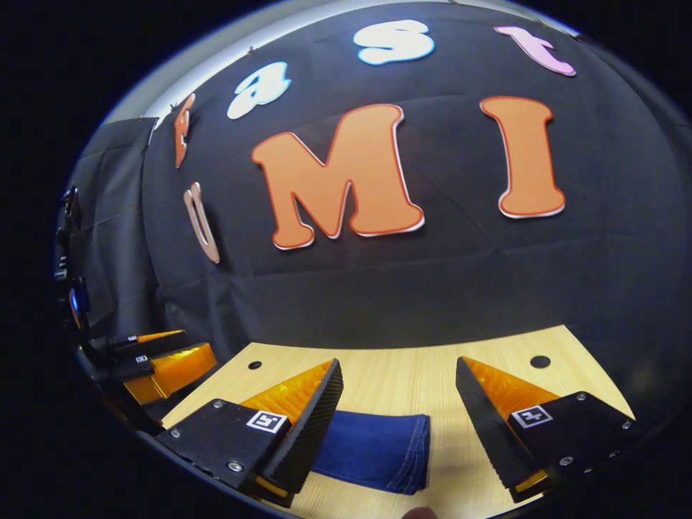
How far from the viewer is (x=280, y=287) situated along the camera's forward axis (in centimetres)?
59.6

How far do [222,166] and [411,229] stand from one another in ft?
1.723

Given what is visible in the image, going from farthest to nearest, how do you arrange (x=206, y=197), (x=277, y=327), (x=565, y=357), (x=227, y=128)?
(x=277, y=327) > (x=206, y=197) > (x=227, y=128) > (x=565, y=357)

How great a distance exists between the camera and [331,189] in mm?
437

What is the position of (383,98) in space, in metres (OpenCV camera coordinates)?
(0.051, -0.352, 0.337)

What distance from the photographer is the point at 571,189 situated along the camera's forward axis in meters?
0.276

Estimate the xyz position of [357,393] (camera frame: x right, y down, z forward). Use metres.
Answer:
(0.010, 0.345, 0.446)

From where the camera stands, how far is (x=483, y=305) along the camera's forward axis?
454 mm

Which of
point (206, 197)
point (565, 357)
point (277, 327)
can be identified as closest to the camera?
point (565, 357)

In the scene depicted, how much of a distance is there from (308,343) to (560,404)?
71.0 cm

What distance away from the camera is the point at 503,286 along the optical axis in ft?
1.377

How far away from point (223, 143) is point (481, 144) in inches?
24.43

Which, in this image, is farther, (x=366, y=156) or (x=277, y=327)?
(x=277, y=327)

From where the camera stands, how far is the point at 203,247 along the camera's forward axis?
649 millimetres

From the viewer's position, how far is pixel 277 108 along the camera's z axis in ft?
1.345

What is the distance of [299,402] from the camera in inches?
3.69

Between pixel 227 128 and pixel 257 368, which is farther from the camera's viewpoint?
pixel 257 368

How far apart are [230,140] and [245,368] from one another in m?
0.751

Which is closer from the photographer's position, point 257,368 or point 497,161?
point 497,161

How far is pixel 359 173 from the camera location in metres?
0.407

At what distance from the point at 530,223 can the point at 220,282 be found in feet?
2.884

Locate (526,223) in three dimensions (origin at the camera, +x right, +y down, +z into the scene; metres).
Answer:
(0.348, -0.087, 0.345)

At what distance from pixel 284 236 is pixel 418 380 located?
1.582 feet
